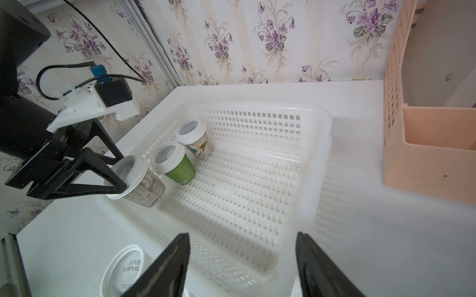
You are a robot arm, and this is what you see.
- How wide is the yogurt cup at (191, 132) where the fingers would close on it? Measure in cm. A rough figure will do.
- Best guess: 6 centimeters.
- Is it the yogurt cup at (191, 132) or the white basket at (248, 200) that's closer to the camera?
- It's the white basket.
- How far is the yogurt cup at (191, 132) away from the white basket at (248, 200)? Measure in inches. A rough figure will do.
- Approximately 7 inches.
